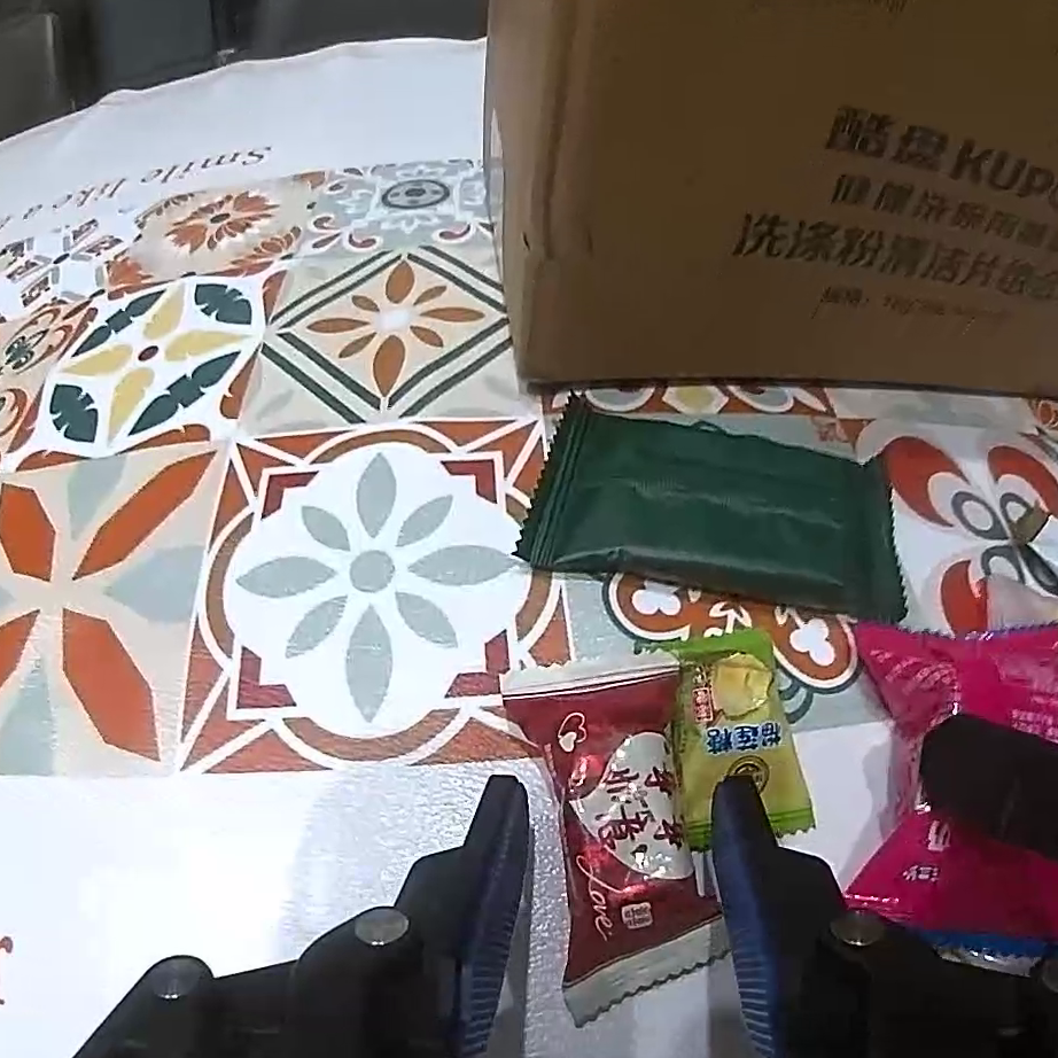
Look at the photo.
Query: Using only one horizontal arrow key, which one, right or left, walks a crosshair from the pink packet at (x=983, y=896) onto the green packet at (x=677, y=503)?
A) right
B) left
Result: B)
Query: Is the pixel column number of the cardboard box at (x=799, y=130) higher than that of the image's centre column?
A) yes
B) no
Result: A)
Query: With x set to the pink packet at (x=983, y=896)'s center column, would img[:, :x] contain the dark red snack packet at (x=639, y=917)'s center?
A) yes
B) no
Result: A)
